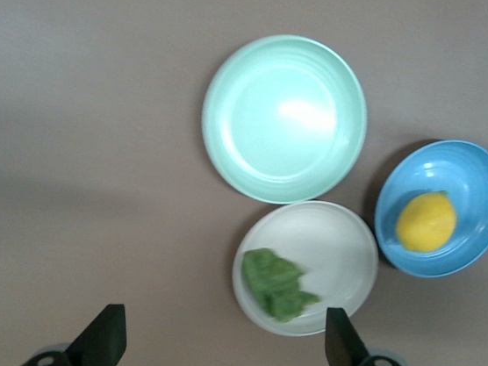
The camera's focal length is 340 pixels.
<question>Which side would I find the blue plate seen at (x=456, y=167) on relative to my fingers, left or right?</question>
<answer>right</answer>
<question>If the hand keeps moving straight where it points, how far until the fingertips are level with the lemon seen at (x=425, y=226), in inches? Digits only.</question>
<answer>10.5</answer>
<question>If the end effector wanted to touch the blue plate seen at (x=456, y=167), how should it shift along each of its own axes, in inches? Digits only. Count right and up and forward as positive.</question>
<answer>[11.6, 2.9, 11.9]</answer>
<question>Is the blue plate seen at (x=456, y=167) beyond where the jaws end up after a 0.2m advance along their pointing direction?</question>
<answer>yes</answer>
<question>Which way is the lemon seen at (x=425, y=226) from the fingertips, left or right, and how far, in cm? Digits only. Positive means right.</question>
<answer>23.5</answer>
